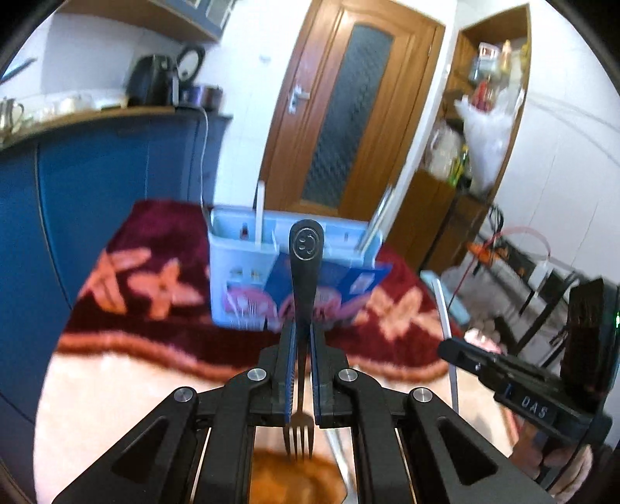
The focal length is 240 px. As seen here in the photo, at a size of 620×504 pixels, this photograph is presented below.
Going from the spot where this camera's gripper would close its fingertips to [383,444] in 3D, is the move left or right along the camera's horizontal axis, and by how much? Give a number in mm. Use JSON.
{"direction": "right", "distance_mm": 21}

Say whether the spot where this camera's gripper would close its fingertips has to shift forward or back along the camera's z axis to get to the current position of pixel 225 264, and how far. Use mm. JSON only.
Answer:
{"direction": "forward", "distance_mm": 71}

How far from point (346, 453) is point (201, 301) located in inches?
9.15

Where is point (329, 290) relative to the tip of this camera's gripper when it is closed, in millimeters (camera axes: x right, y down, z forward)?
(23, -10, 96)

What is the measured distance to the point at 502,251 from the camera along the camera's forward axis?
18.79 inches

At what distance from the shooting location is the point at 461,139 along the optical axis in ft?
3.081

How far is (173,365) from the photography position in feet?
0.608

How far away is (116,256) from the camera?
270 millimetres

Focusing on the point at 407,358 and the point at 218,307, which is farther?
the point at 407,358

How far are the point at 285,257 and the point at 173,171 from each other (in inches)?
38.95

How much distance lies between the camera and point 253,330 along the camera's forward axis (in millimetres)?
253

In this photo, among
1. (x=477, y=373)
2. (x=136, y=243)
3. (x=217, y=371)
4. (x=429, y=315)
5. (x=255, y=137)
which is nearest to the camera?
(x=477, y=373)

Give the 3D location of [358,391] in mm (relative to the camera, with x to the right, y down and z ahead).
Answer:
(18, 42, 71)

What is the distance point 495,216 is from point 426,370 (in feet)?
1.926

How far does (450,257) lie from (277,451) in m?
0.797

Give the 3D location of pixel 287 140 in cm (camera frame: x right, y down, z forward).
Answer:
(-10.3, -74.9, 130.1)

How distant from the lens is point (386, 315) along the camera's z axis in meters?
0.370

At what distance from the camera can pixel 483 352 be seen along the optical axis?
5.23 inches

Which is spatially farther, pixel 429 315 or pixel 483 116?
pixel 483 116

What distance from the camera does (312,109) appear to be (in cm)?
119.4

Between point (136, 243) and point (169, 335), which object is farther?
point (136, 243)

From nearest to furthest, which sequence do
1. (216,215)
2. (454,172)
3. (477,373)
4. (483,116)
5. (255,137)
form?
(477,373)
(216,215)
(483,116)
(454,172)
(255,137)

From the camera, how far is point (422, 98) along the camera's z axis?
42.91 inches

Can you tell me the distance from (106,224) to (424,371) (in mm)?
875

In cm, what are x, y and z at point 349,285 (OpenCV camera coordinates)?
(4.4, 2.0, 23.1)

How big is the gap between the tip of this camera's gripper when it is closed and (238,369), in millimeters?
118

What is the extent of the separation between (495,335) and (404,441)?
61.7 centimetres
